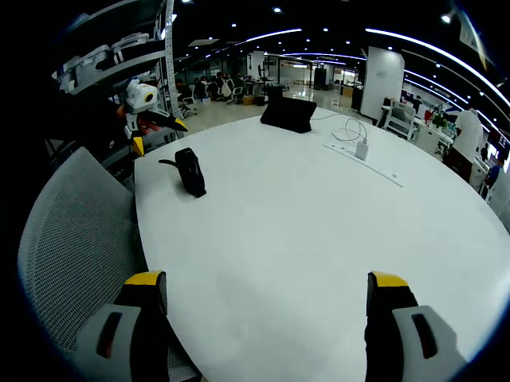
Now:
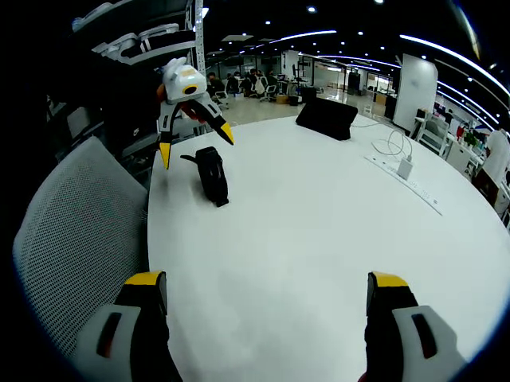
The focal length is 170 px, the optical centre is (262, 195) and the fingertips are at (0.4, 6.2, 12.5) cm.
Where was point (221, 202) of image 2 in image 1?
[199, 194]
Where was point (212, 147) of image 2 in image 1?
[188, 148]
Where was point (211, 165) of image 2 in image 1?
[189, 163]
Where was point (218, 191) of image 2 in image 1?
[197, 185]
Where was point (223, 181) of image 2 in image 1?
[200, 176]
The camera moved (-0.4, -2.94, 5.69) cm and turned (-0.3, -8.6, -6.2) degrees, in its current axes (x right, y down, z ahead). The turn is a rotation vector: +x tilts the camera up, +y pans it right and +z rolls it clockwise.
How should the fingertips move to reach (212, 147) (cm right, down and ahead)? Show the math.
In image 1: (188, 148)
Lens distortion: too large to triangulate
Depth by eye ≈ 30.4 cm
Right of the camera ≈ -9.5 cm
Down from the camera ≈ -9.0 cm
From the fingertips = (right, down, depth) - fingertips = (-9.5, -9.0, 30.4) - (0.4, 6.2, 12.5) = (-9.9, -15.2, 17.9) cm
Between the fingers? no
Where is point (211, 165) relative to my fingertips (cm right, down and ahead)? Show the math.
In image 1: (189, 163)
Lens distortion: too large to triangulate
Depth by eye ≈ 28.2 cm
Right of the camera ≈ -8.8 cm
Down from the camera ≈ -5.1 cm
From the fingertips = (right, down, depth) - fingertips = (-8.8, -5.1, 28.2) - (0.4, 6.2, 12.5) = (-9.2, -11.3, 15.7) cm
Between the fingers? no
